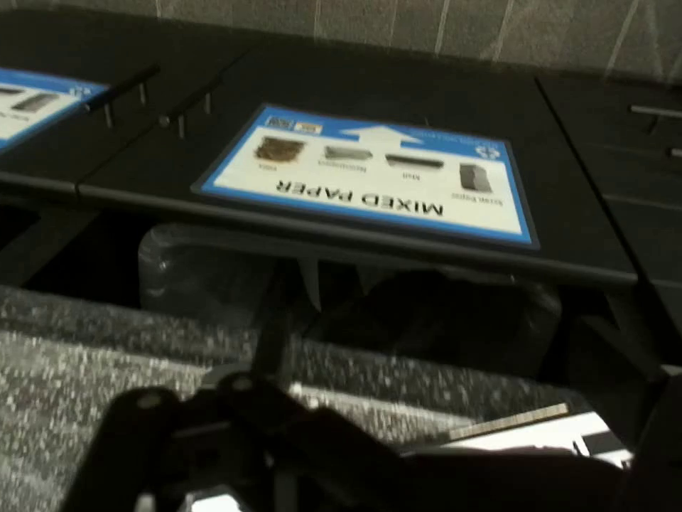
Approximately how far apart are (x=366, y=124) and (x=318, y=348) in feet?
1.279

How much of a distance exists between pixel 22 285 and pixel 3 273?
0.86 inches

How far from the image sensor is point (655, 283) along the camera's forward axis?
40.3 centimetres

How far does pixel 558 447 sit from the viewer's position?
24.5cm

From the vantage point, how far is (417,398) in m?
0.266

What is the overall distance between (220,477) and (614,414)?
0.328ft

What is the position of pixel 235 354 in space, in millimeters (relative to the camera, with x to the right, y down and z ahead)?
(-56, 52, 275)

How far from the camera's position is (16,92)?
0.591 metres

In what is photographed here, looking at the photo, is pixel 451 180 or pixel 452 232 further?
pixel 451 180

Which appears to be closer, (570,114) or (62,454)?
(62,454)

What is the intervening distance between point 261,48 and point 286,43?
0.061 meters

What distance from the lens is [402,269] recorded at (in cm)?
44.5

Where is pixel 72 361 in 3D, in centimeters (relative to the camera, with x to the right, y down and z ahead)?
(-13.9, 5.5, 26.7)

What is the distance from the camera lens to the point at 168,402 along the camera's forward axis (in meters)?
0.106

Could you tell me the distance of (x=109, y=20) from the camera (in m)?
0.915

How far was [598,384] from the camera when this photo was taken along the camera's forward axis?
144mm

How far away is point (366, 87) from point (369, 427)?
572mm

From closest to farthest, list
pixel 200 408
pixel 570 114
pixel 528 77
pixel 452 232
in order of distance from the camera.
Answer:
pixel 200 408 → pixel 452 232 → pixel 570 114 → pixel 528 77

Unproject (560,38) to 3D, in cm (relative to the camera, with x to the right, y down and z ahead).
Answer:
(38.2, -38.0, 91.8)

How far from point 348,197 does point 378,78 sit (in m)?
0.378

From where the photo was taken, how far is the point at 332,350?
287 mm

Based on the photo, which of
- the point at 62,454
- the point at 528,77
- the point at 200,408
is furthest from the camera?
the point at 528,77

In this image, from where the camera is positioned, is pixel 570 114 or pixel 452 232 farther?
pixel 570 114
